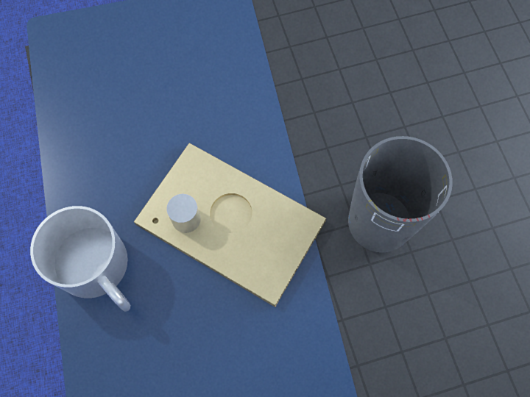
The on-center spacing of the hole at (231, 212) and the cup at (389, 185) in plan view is 181 mm.
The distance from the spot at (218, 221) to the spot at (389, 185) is 209 mm.
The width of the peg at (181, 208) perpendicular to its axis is 35 mm.
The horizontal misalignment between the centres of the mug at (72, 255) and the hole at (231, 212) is 175 mm.
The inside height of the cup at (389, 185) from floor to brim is 138 mm.
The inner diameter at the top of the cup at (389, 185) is 86 mm.
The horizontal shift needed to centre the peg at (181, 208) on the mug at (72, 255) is 122 mm.
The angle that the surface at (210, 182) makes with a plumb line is 90 degrees.
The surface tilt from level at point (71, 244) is 0 degrees.
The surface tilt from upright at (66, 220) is 2 degrees.
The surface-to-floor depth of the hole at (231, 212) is 6 mm.
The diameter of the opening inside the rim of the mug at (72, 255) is 84 mm.
